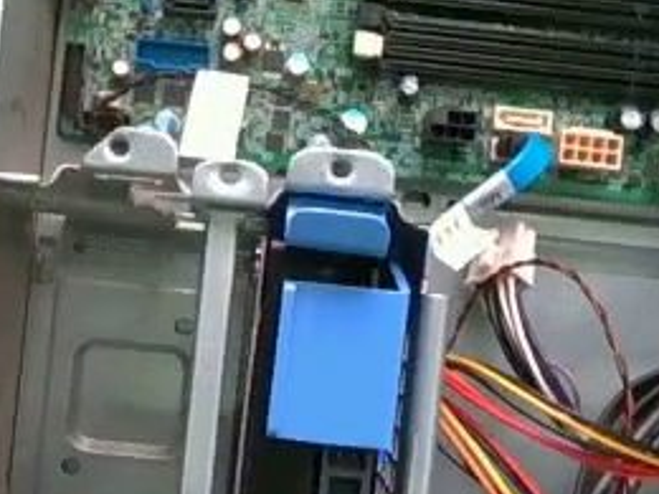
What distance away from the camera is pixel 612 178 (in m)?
0.312

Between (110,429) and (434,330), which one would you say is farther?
(110,429)

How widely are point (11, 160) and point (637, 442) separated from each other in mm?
178

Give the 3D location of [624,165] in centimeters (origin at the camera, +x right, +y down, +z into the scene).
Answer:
(8.9, -2.5, 31.2)

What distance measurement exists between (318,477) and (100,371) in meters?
0.162

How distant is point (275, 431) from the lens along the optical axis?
163 mm

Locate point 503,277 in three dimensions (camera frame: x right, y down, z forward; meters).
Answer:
(0.051, 0.009, 0.303)

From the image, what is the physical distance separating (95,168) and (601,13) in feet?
0.644

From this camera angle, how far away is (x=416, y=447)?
175 mm

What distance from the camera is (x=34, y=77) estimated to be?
28.2cm

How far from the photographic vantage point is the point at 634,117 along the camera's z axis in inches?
11.89

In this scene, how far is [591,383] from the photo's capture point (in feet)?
1.062

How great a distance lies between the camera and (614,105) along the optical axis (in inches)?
12.28

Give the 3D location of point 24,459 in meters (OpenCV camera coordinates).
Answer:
(-0.097, 0.068, 0.311)

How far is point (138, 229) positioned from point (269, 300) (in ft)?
0.513

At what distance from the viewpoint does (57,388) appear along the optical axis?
31.3cm

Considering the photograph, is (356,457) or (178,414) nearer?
(356,457)

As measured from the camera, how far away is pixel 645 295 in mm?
325

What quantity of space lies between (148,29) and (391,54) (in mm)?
74

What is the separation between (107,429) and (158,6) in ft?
0.436
